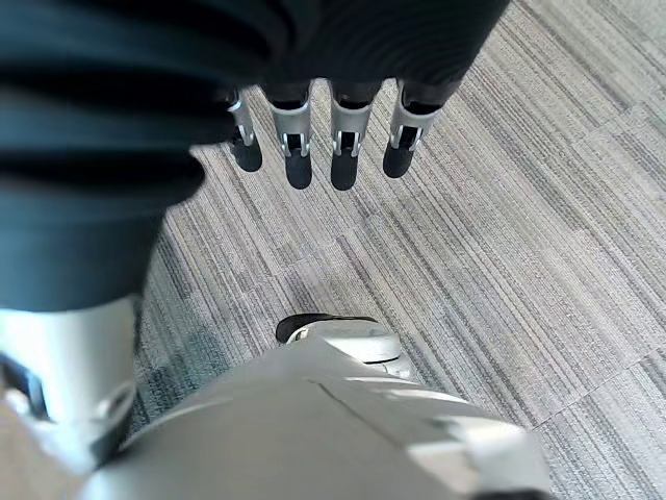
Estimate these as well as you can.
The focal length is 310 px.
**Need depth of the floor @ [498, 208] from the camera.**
49.9 centimetres

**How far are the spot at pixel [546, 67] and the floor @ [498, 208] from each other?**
27.7 centimetres

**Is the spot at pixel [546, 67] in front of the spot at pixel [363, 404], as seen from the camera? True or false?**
false

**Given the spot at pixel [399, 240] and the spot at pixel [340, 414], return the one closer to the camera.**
the spot at pixel [340, 414]

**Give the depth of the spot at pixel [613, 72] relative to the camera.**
52.2 centimetres

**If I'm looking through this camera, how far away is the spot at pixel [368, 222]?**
51.8 centimetres

